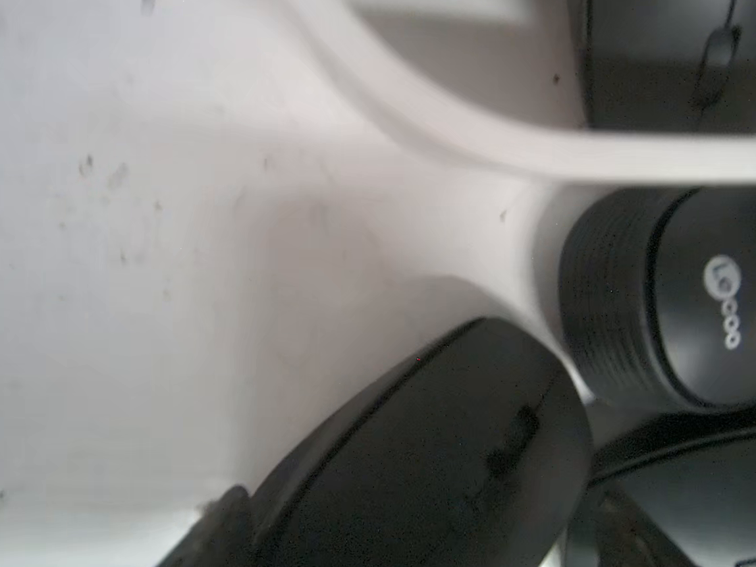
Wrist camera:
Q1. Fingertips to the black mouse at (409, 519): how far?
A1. 0.4 cm

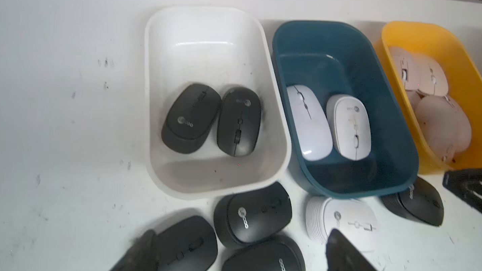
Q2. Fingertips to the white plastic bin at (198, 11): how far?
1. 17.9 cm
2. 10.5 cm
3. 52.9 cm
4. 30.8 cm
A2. 4

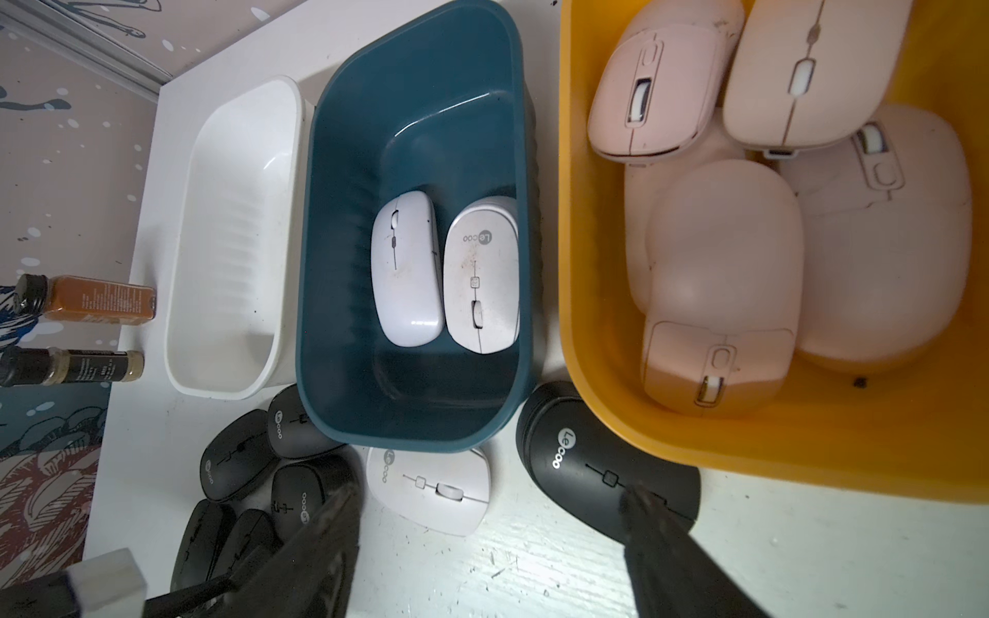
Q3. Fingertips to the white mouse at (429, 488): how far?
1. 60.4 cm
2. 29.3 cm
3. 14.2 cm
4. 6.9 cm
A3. 3

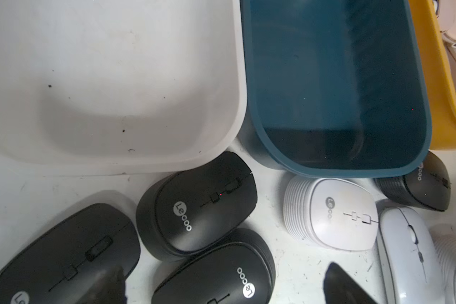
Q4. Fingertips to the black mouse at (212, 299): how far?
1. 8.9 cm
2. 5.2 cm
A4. 1

